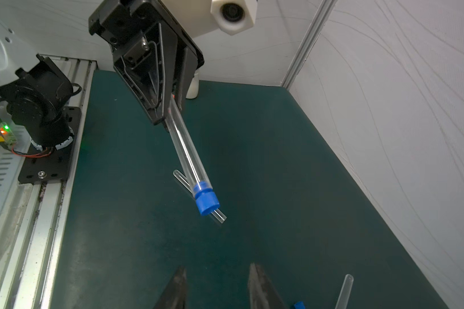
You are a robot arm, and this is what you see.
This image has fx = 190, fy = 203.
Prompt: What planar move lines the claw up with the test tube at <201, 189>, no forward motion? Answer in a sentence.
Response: The end effector points straight at the test tube at <201, 189> after shifting 0.5 inches to the left and 0.6 inches up.

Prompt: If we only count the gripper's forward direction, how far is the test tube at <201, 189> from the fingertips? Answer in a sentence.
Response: The along-axis distance from the fingertips to the test tube at <201, 189> works out to 2.0 inches.

